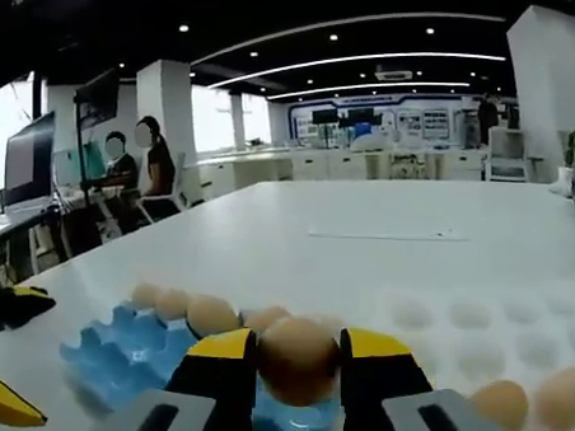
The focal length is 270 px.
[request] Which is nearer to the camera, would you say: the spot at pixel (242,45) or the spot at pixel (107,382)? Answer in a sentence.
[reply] Of the spot at pixel (242,45) and the spot at pixel (107,382), the lower depth value goes to the spot at pixel (107,382).
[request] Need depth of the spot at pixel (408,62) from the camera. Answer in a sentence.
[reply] Along the camera's viewing axis, the spot at pixel (408,62) is 5.00 m out.
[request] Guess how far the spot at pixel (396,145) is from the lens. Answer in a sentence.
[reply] The spot at pixel (396,145) has a depth from the camera of 2.81 m.
